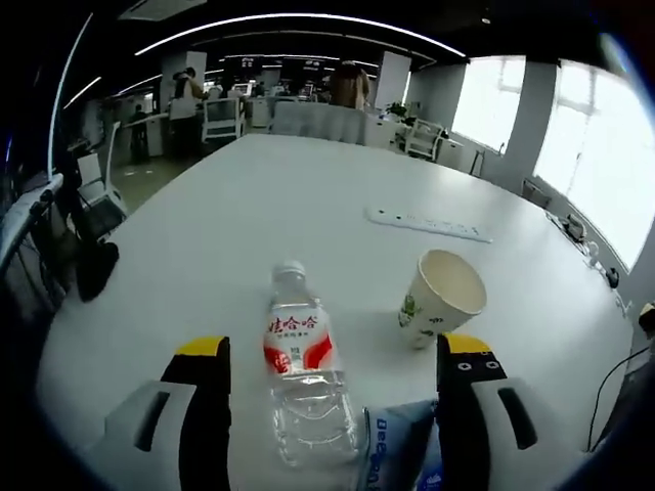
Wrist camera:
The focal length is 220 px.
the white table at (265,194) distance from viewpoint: 38.5 cm.
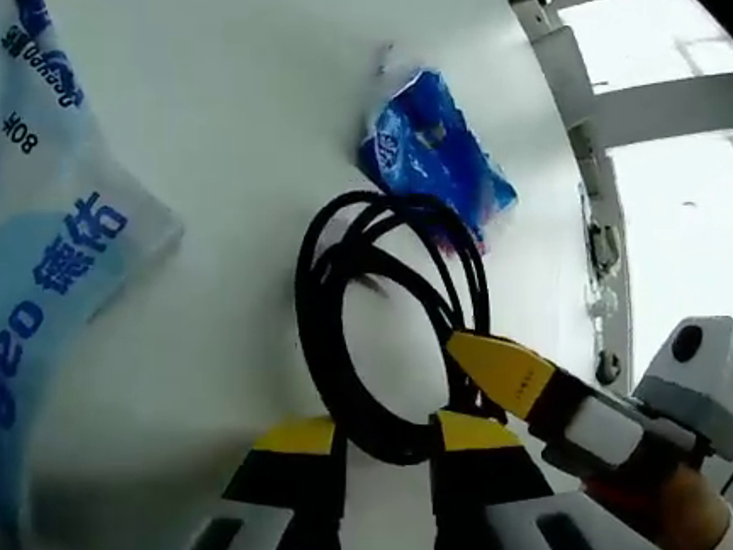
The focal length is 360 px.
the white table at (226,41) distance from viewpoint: 11.2 cm.
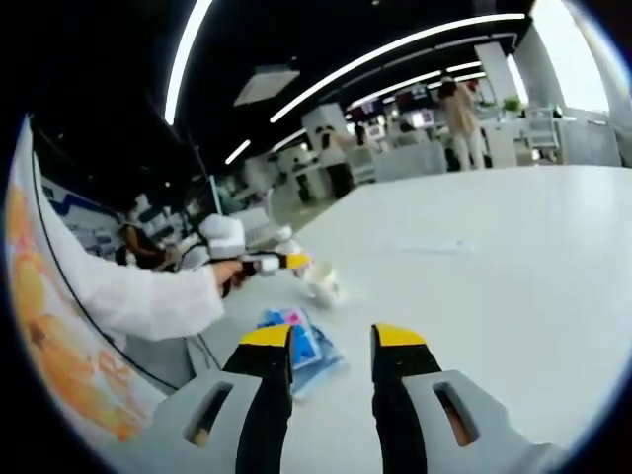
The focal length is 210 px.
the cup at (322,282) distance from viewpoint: 38.9 cm.
